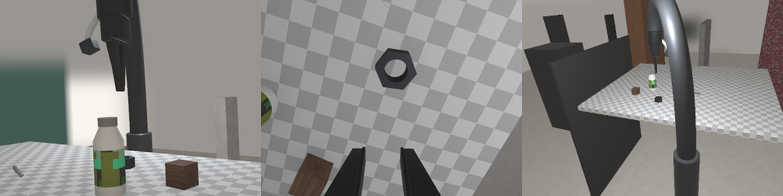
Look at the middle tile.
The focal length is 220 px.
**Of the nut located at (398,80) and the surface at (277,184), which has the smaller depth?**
nut located at (398,80)

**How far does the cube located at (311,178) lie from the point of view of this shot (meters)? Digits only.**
0.253

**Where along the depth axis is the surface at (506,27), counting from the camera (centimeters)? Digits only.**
23.3

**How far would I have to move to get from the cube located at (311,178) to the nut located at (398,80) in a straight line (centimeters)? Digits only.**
15.4

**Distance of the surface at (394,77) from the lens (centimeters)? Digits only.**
24.8

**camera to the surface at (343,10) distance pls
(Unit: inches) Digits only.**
8.7

